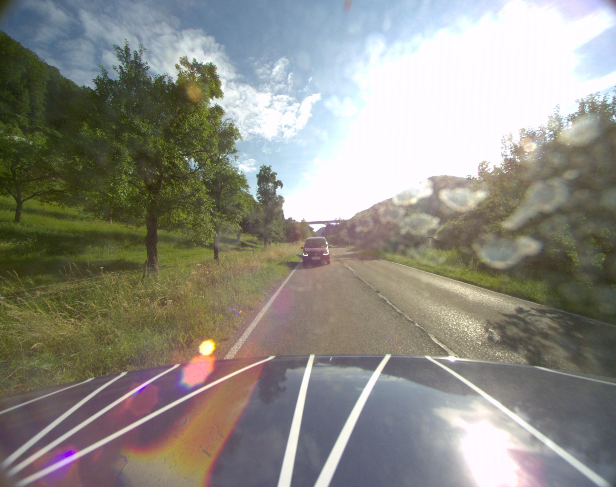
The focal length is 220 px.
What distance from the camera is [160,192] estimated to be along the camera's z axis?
7393 millimetres

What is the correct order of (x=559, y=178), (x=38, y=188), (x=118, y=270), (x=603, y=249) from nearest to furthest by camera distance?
(x=559, y=178)
(x=603, y=249)
(x=118, y=270)
(x=38, y=188)

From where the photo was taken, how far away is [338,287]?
25.7 feet

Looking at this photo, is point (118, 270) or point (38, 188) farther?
point (38, 188)

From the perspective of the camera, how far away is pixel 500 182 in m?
8.37

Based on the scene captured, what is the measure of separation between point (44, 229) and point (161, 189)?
1090cm

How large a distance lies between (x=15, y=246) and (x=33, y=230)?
159 inches

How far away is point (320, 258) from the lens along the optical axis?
1382 centimetres

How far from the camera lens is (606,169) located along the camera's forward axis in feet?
17.1

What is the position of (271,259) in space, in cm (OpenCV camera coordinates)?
(-246, 109, 1539)

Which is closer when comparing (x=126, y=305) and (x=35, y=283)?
(x=126, y=305)

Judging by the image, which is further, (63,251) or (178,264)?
(178,264)

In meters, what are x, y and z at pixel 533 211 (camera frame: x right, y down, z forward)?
(7.00, -0.99, 6.79)

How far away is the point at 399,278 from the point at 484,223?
13787 millimetres

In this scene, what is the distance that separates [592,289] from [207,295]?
1258 cm

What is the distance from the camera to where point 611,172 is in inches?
205

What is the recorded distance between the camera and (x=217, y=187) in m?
12.7

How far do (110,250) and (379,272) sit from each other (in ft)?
44.9

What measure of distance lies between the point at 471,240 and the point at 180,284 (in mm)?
20765

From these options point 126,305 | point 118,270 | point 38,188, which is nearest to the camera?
point 126,305

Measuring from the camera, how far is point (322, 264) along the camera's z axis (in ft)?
49.6

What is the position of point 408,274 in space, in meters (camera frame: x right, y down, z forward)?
(4.38, 1.36, 9.69)

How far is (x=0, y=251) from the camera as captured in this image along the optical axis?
8269mm
